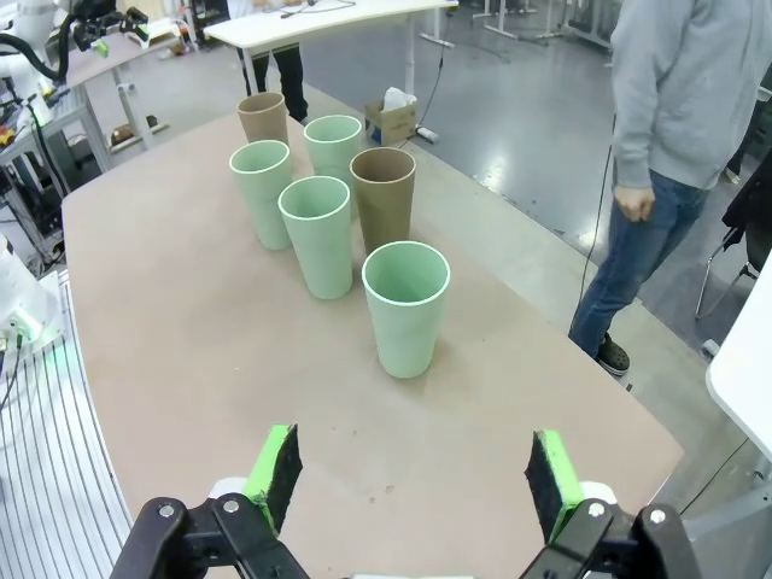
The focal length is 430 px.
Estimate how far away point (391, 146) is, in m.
2.60
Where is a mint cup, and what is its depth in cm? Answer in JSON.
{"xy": [267, 180], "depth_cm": 57.2}
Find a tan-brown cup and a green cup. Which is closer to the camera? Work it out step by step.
Tan-brown cup: pixel (384, 222), depth ≈ 58.6 cm
Green cup: pixel (405, 274), depth ≈ 48.4 cm
Depths: 48.4 < 58.6
Closer to the camera: green cup
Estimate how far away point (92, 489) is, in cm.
56.8
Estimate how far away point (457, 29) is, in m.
4.34
